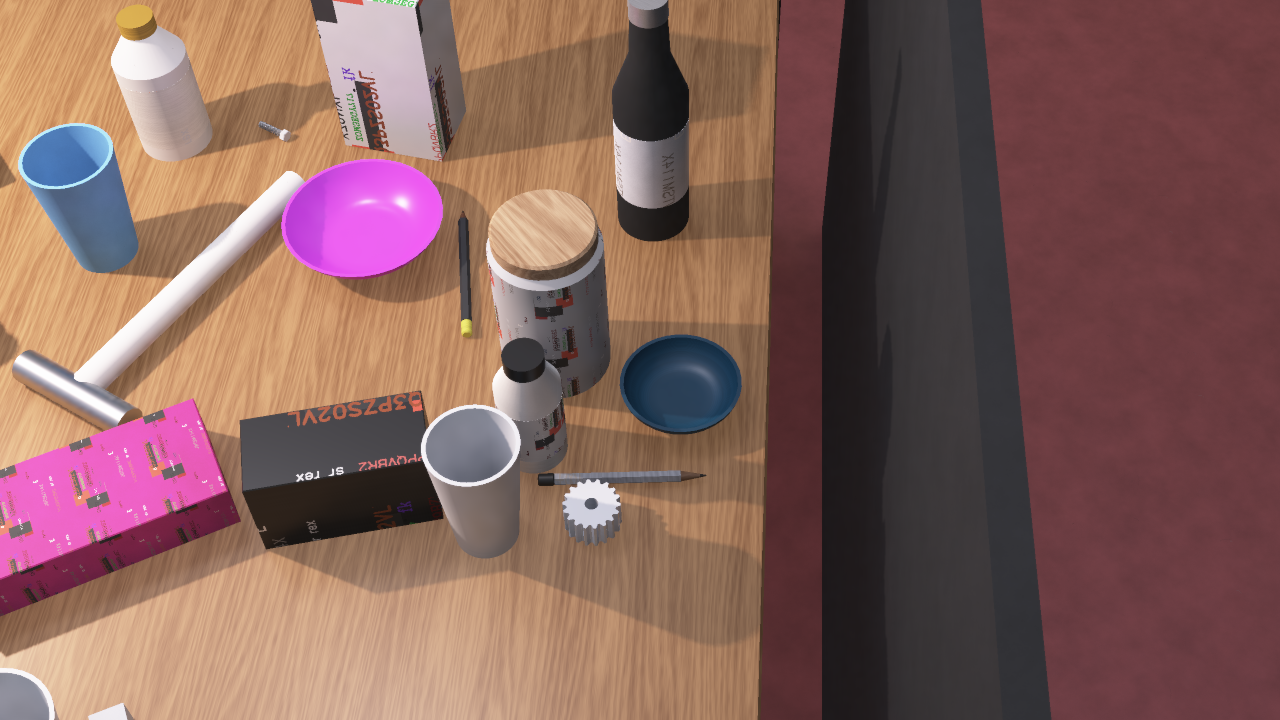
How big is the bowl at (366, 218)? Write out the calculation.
Actual size ≈ 13.2 cm
Endpoints: (282, 232), (442, 206)
Size in pixels = √((442 - 282)² + (232 - 206)²) = 162 px
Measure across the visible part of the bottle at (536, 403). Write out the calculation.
Actual size ≈ 4.6 cm
Endpoints: (498, 409), (562, 400)
Size in pixels = √((562 - 498)² + (409 - 400)²) = 65 px
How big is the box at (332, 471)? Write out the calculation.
Actual size ≈ 12.2 cm
Endpoints: (242, 486), (421, 457)
Size in pixels = √((421 - 242)² + (486 - 457)²) = 181 px
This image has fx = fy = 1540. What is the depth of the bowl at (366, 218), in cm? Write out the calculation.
Distance from the camera = focal length · actual size / size in pixels = 1540 · 13.2 / 162 = 125.5 cm
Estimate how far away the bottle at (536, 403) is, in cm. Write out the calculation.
Distance from the camera = focal length · actual size / size in pixels = 1540 · 4.6 / 65 = 109.0 cm
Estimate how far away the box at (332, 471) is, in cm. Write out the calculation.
Distance from the camera = focal length · actual size / size in pixels = 1540 · 12.2 / 181 = 103.8 cm
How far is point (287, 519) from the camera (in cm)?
108.2
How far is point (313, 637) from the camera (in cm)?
106.3
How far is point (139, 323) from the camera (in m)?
1.207
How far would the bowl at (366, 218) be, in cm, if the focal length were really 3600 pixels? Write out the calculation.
Distance from the camera = focal length · actual size / size in pixels = 3600 · 13.2 / 162 = 293.3 cm
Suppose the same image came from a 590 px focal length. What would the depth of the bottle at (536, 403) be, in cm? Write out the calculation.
Distance from the camera = focal length · actual size / size in pixels = 590 · 4.6 / 65 = 41.8 cm
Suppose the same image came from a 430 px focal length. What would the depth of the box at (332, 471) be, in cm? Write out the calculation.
Distance from the camera = focal length · actual size / size in pixels = 430 · 12.2 / 181 = 29.0 cm
